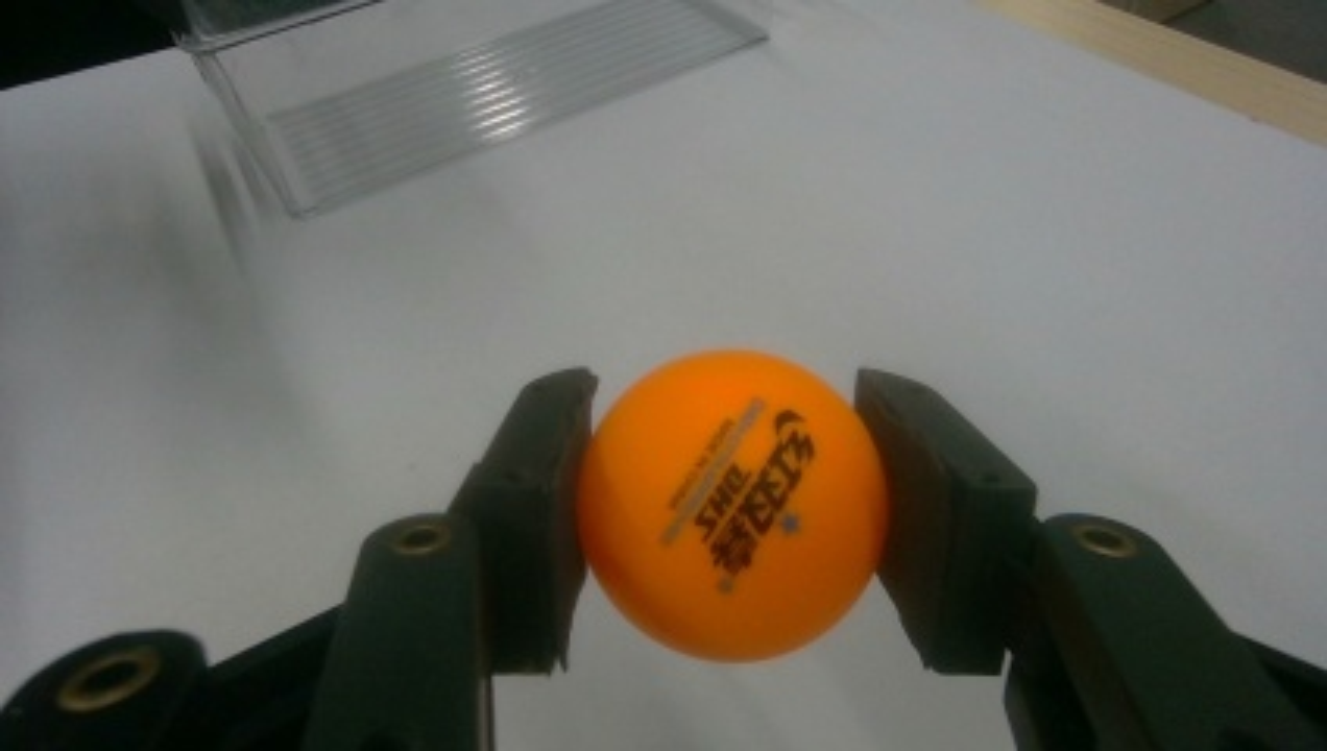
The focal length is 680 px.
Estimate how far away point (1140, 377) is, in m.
0.21
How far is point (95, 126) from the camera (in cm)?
33.9
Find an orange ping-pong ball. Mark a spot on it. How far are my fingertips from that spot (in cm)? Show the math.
Where the fingertips would meet: pixel (716, 414), depth ≈ 11.2 cm
Orange ping-pong ball: pixel (730, 499), depth ≈ 7.5 cm
Ahead = object depth - fingertip depth = 7.5 - 11.2 = -3.7 cm
Right of the fingertips ≈ -0.1 cm
Down from the fingertips ≈ 0.7 cm
Total distance = sqrt(ahead^2 + right^2 + down^2) = sqrt((-3.7)^2 + (-0.1)^2 + 0.7^2) = 3.8 cm
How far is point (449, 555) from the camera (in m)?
0.07
